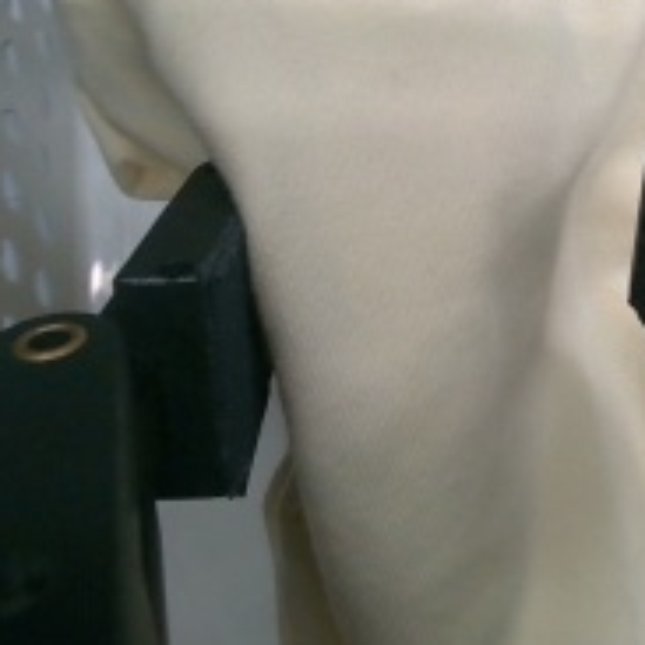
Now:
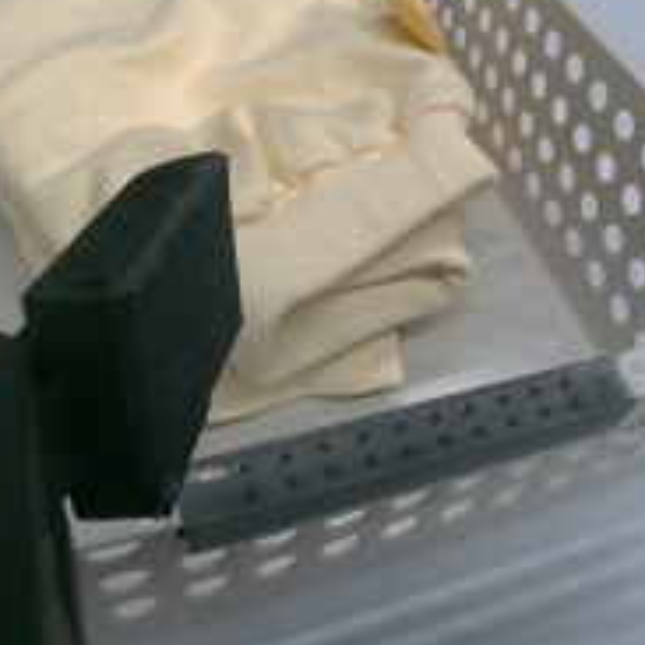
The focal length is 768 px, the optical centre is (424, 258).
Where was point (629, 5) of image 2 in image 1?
out of view
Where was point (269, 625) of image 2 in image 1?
out of view
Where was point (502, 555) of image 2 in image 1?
out of view
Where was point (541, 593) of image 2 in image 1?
out of view
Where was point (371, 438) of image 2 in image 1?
out of view
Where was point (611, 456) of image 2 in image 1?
out of view
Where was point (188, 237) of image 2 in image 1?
on the gripper
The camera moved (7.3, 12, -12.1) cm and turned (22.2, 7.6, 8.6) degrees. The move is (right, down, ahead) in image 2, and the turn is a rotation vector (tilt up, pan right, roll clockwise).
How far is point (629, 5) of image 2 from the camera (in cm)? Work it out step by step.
Match in image 1: out of view, so can't triangulate
Depth ~ 43.7 cm
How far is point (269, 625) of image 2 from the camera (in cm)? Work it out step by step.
Match in image 1: out of view, so can't triangulate
Depth ~ 17.8 cm
